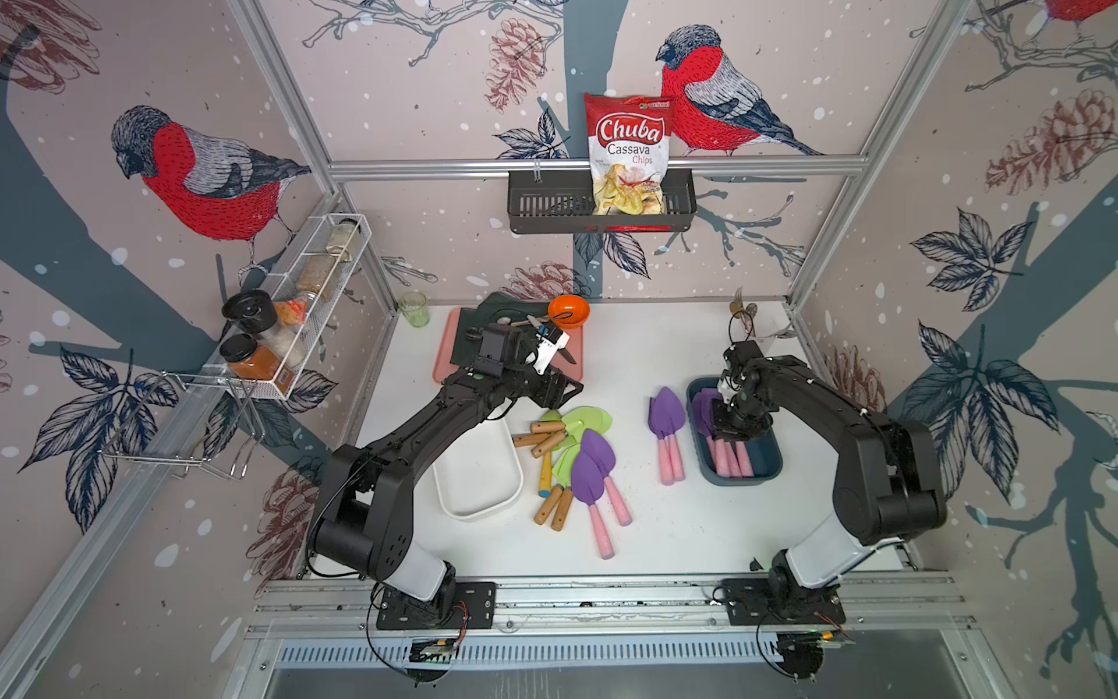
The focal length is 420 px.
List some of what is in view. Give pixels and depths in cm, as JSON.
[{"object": "white wire spice rack", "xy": [271, 364], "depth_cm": 64.2}, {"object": "green shovel yellow handle", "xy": [544, 489], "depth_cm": 84.8}, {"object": "small green glass cup", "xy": [414, 304], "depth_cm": 118.0}, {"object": "black lid spice jar", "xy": [253, 310], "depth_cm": 62.9}, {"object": "orange spice jar", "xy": [246, 357], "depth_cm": 60.2}, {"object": "Chuba cassava chips bag", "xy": [628, 137], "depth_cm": 83.4}]
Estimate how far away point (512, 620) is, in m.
0.74
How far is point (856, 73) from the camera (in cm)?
83.3
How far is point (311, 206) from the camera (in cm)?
93.4
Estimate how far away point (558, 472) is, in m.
0.89
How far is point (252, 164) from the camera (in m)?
0.77
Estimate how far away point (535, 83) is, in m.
0.85
